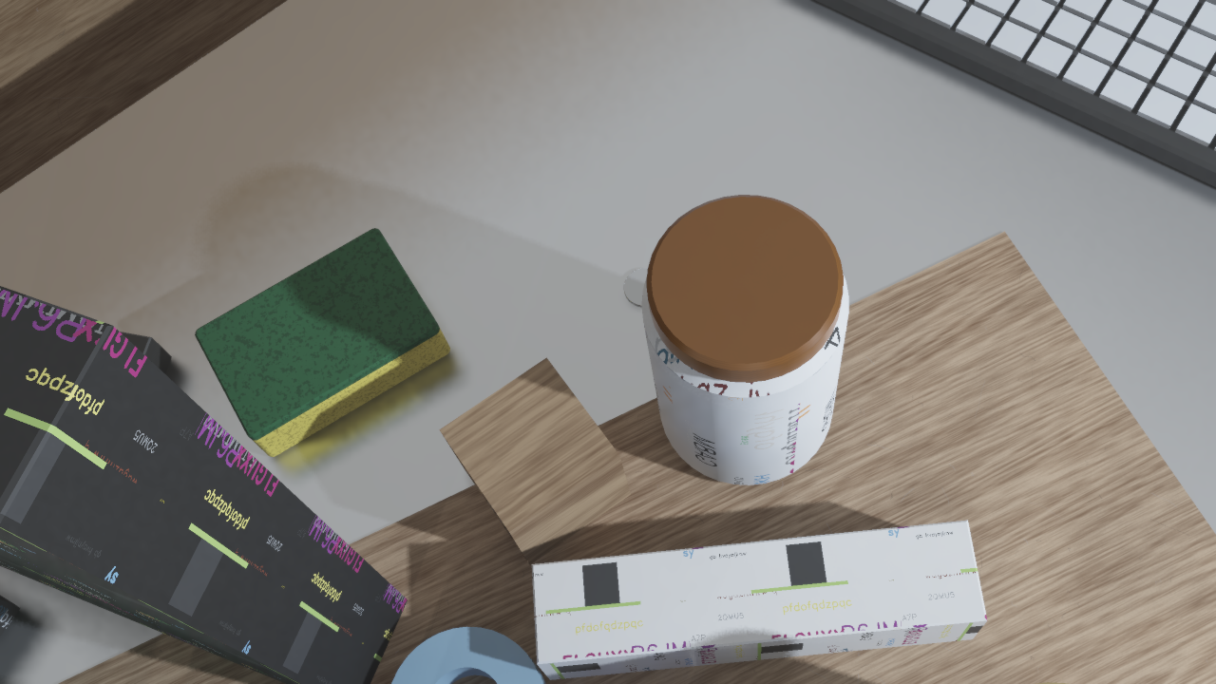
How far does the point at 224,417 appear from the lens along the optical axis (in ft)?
2.05

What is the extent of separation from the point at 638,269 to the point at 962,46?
195 mm

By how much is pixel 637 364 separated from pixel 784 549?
124 millimetres

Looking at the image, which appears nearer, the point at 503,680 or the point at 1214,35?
the point at 503,680

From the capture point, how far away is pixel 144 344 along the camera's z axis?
0.62m

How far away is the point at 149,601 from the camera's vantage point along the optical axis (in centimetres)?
36.7

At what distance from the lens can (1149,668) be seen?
537 mm

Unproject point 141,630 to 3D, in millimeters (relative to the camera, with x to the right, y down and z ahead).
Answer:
(-207, 128, 587)

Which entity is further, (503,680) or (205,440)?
(503,680)

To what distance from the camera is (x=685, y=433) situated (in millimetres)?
546

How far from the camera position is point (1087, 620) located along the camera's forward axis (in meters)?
0.55

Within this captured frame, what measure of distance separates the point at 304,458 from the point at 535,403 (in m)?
0.13

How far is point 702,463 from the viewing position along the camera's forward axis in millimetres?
567

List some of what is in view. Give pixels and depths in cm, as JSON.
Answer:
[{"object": "jar", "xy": [745, 336], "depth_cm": 46.9}, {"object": "box", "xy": [757, 600], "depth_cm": 52.5}]

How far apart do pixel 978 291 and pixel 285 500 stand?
33.8 centimetres

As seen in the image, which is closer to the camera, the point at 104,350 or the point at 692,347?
the point at 104,350

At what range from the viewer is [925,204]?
63.3 cm

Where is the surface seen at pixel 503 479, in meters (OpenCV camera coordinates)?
(-0.043, 0.056, 0.540)
